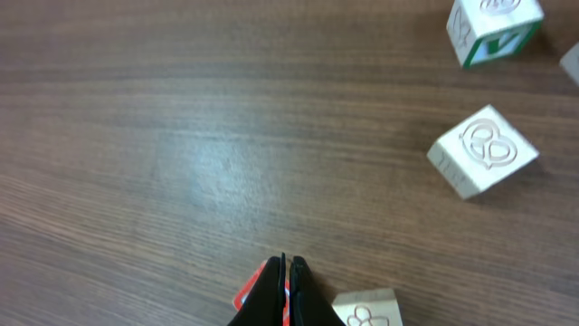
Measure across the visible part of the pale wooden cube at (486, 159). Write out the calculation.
Real size ≈ 3.0 cm
Endpoints: (461, 123), (500, 180)
Size in pixels = √((500 − 461)² + (180 − 123)²) = 69 px
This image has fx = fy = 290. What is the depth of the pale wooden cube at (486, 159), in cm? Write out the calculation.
Distance = focal length × real size ÷ size in pixels = 290 × 3.0 ÷ 69 = 12.6 cm
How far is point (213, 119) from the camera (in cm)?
21.8
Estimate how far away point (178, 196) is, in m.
0.211
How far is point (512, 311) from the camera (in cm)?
14.1
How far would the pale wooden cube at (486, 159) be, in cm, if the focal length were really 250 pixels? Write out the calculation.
Distance = focal length × real size ÷ size in pixels = 250 × 3.0 ÷ 69 = 10.9 cm
